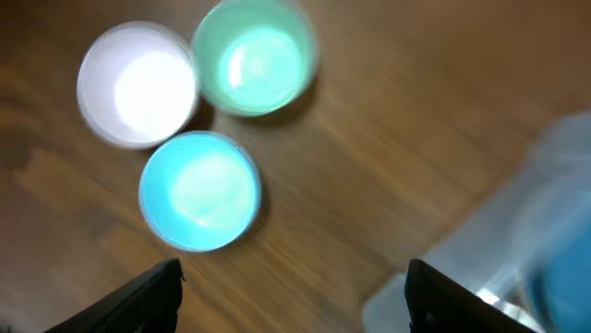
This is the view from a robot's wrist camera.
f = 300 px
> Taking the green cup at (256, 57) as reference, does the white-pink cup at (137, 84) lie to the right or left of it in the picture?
Left.
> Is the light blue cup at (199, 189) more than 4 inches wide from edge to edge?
Yes.
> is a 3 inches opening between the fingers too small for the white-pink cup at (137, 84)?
Yes.
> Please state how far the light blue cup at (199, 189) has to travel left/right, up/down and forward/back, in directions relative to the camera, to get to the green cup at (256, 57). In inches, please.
2.6 inches right, then 5.9 inches up, then 0.1 inches back.
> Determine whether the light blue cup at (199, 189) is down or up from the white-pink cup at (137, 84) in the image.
Down.
